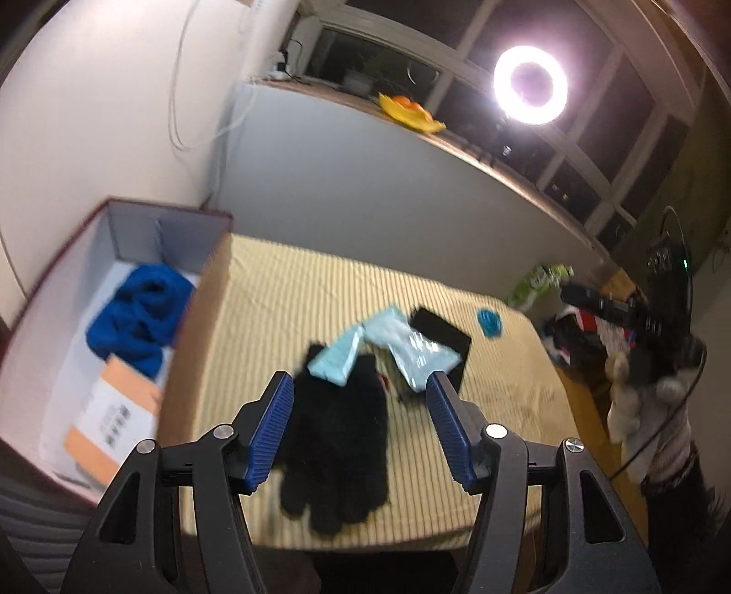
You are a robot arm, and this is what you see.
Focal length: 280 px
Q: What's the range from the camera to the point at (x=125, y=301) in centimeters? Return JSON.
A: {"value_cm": 22.6}
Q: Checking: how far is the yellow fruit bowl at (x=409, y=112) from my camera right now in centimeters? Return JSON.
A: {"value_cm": 57.4}
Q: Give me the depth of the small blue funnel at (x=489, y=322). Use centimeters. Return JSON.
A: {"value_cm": 48.3}
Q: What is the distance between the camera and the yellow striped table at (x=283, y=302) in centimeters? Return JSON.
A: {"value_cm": 35.5}
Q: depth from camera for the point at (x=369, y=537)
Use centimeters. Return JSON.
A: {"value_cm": 19.8}
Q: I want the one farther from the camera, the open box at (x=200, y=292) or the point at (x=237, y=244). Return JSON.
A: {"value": "point at (x=237, y=244)"}
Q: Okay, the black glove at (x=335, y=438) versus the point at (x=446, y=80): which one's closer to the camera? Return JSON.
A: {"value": "black glove at (x=335, y=438)"}
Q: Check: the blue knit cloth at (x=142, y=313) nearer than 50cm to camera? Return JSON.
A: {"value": true}
